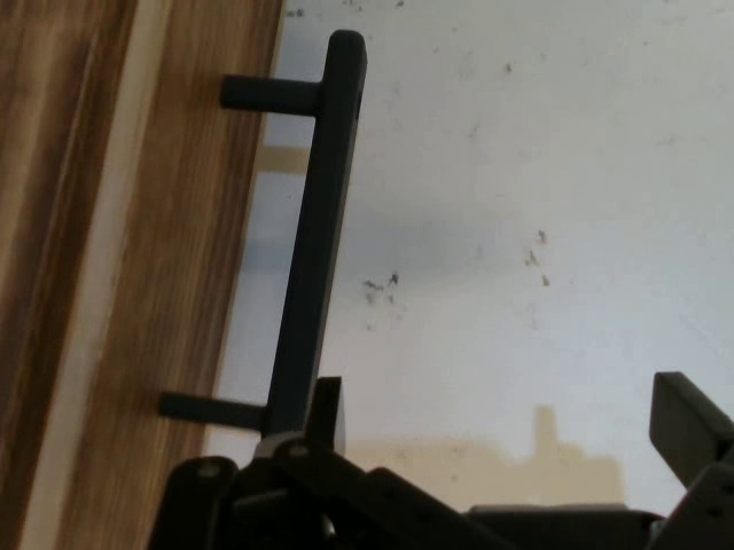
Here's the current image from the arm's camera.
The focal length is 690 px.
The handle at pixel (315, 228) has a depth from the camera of 263 mm.
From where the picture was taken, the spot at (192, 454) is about 301 mm away.
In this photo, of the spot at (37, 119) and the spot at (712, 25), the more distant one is the spot at (712, 25).
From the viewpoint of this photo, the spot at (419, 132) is 337 mm away.
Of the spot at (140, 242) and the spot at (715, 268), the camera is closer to the spot at (140, 242).
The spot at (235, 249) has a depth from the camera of 326 mm.
